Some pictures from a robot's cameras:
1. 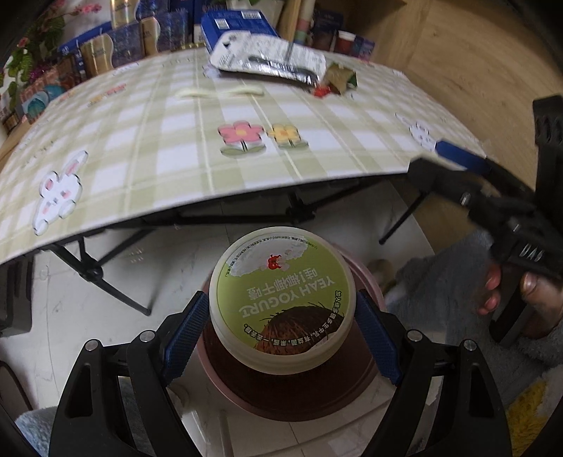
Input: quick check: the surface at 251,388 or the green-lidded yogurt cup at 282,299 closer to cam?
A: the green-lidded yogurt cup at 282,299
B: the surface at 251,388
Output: A
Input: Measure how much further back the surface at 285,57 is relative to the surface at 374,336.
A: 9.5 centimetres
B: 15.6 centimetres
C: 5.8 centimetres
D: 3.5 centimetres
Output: B
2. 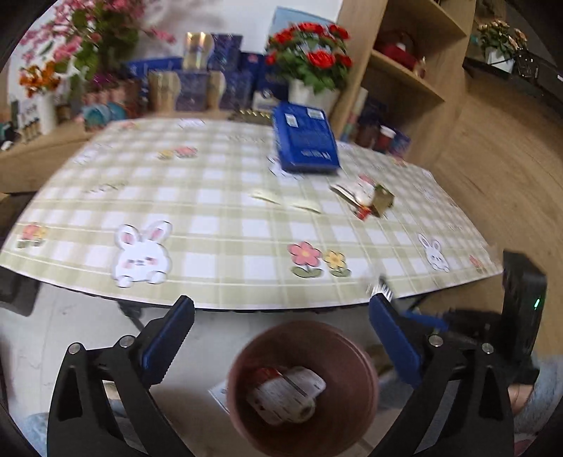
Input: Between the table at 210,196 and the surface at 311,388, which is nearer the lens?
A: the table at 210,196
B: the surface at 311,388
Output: A
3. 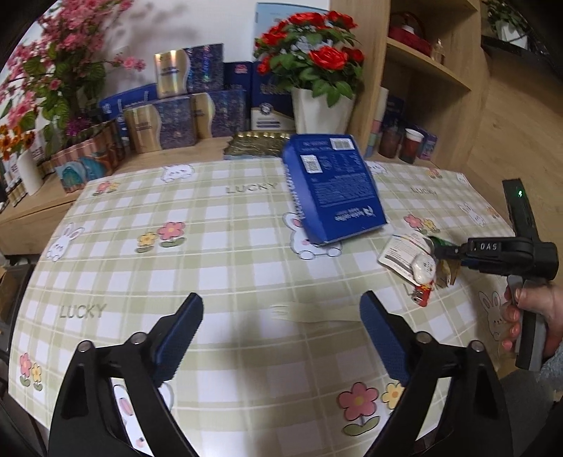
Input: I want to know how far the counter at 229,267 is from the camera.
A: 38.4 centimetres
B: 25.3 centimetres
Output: B
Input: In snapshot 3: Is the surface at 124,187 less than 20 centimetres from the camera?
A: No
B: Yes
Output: A
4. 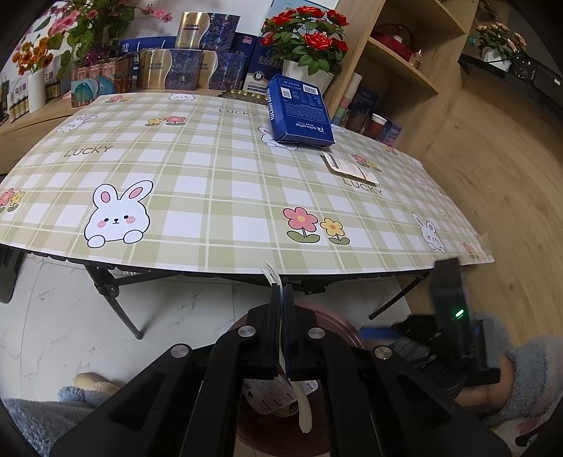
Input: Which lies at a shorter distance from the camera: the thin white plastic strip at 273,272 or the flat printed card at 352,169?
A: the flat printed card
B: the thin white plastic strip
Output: B
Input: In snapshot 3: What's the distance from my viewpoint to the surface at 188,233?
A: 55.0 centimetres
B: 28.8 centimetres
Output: B
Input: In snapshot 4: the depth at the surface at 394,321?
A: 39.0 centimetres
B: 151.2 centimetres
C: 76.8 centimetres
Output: C
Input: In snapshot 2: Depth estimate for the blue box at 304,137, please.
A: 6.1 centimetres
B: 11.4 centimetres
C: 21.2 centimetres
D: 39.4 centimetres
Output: D
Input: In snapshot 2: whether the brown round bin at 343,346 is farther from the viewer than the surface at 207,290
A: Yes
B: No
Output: A
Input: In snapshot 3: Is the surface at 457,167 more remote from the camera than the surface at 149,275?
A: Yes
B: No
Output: A
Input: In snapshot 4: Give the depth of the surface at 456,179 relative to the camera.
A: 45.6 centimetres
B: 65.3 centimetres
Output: B
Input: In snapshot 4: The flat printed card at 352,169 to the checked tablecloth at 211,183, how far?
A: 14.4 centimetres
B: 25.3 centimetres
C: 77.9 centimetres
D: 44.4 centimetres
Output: B
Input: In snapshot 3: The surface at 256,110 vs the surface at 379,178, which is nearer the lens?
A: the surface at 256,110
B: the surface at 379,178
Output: B
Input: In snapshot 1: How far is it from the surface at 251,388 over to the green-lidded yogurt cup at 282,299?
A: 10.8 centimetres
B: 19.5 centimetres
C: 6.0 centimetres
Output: B
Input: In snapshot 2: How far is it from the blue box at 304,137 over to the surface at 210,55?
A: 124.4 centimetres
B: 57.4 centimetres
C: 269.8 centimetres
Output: B
